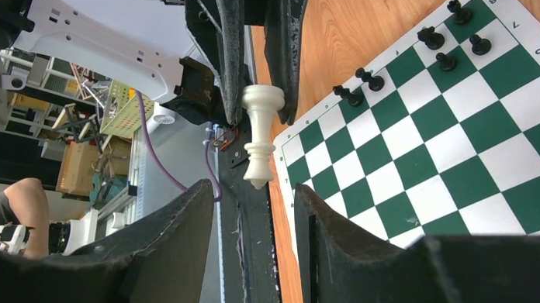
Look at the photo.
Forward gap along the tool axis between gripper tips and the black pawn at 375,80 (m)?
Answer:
0.229
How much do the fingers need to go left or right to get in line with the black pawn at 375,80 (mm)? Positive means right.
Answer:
133
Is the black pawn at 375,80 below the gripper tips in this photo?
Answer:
no
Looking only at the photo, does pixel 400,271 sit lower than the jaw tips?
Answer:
yes
